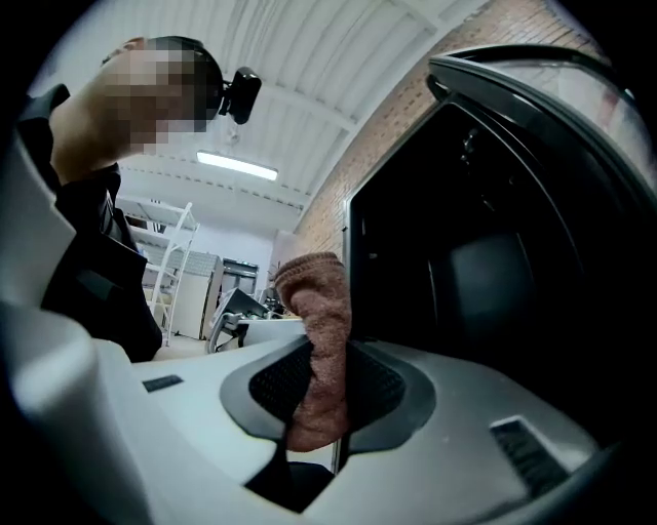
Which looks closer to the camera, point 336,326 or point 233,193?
point 336,326

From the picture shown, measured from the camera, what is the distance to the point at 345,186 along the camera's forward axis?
52.23 inches

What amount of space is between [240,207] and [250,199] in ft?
0.83

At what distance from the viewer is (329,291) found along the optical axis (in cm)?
10.4

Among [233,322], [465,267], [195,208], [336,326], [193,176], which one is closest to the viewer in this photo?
[336,326]

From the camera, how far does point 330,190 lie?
5.444 ft

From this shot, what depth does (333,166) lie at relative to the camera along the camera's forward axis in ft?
5.68

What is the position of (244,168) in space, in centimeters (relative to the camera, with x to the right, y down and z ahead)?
(-111.9, -119.7, 173.1)

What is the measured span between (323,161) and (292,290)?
95.86 inches

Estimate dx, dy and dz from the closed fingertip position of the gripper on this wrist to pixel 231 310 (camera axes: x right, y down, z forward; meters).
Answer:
(-0.121, 0.014, 0.070)

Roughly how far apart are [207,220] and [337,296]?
12.817 feet

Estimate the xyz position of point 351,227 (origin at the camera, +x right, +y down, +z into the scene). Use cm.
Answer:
(5.4, -7.7, 37.0)

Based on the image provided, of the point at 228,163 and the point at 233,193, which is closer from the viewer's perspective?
the point at 228,163

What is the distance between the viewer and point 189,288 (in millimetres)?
2351

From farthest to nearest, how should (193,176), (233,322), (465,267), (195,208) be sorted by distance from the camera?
(195,208)
(193,176)
(465,267)
(233,322)

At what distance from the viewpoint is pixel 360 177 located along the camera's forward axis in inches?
43.37

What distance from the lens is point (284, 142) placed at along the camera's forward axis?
176.5 centimetres

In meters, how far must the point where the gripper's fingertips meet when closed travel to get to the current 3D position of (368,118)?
1.80

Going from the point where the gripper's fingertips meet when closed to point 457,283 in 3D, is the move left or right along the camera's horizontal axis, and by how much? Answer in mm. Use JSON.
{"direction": "right", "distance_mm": 377}

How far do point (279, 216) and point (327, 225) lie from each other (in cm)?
178.7

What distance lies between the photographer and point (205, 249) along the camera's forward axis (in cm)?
282.5

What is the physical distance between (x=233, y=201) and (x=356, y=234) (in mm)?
3108

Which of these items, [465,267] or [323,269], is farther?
[465,267]

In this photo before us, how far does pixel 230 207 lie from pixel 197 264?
4.391ft

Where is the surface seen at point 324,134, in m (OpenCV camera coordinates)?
(-0.057, -1.594, 1.673)

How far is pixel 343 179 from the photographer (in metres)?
1.40
